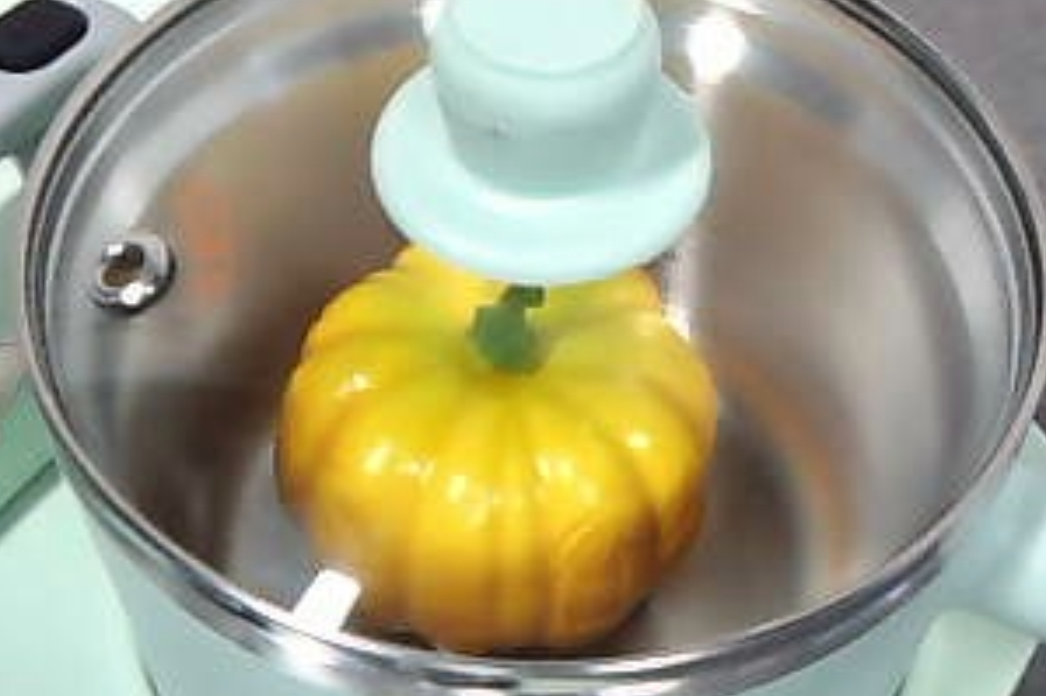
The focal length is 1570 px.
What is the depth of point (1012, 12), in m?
0.50
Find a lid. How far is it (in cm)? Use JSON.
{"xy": [358, 264], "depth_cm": 30.3}
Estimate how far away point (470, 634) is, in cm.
27.7
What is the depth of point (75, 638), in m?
0.30
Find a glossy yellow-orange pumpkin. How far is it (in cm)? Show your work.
Location: (488, 449)
Opposite edges: (282, 434), (703, 475)
Size in pixels = √((703 − 282)² + (475 − 434)²) = 423 px
Physical size ≈ 7.5 cm
Distance from the camera = focal length × physical size / size in pixels = 1570 × 7.5 / 423 = 27.8 cm
